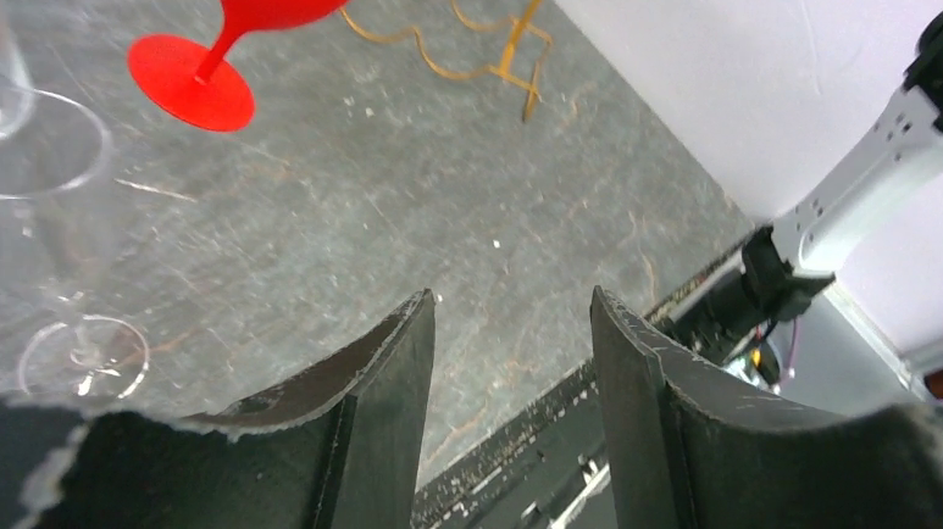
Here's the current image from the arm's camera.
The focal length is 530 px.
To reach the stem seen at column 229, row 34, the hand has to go left.
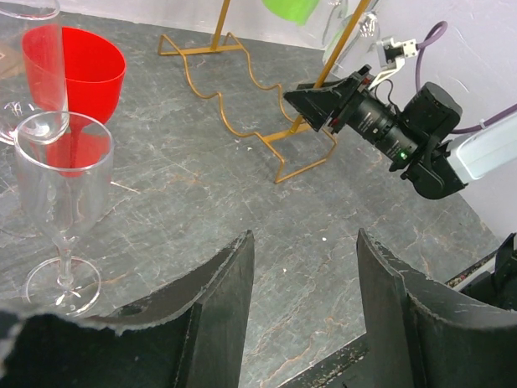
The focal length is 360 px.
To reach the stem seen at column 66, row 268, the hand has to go left.
